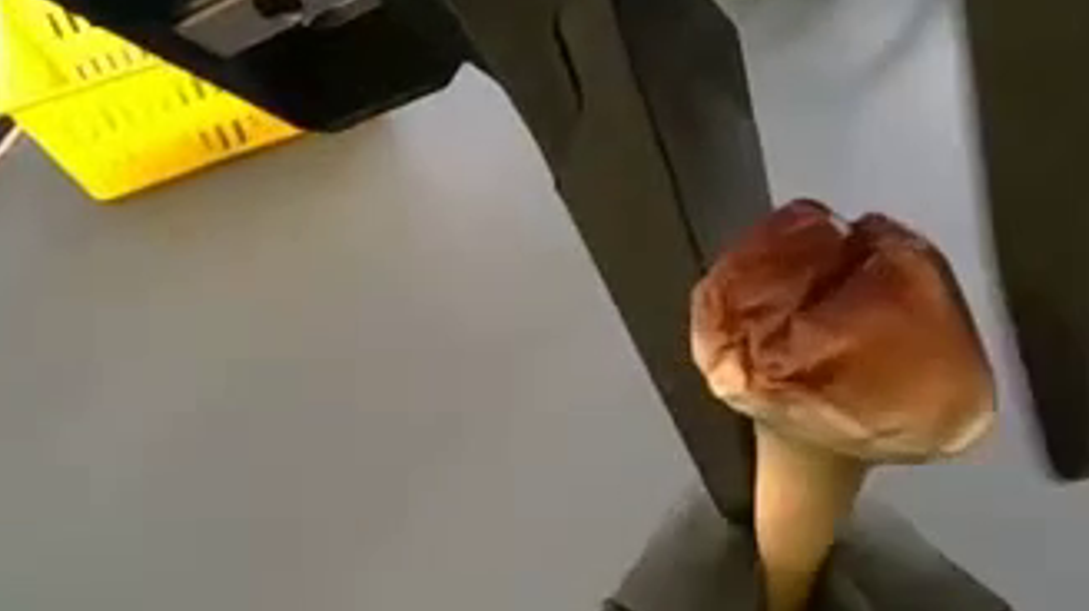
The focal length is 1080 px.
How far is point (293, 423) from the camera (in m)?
0.342
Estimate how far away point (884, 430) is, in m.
0.081
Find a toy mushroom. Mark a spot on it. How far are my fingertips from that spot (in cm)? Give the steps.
Where the fingertips would meet: at (783, 518), depth ~ 11.0 cm
Toy mushroom: at (838, 347), depth ~ 8.1 cm
Ahead = object depth - fingertip depth = 8.1 - 11.0 = -2.9 cm
Right of the fingertips ~ 0.1 cm
Down from the fingertips ~ -1.8 cm
Total distance = sqrt(ahead**2 + right**2 + down**2) = sqrt((-2.9)**2 + 0.1**2 + (-1.8)**2) = 3.4 cm
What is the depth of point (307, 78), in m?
0.156
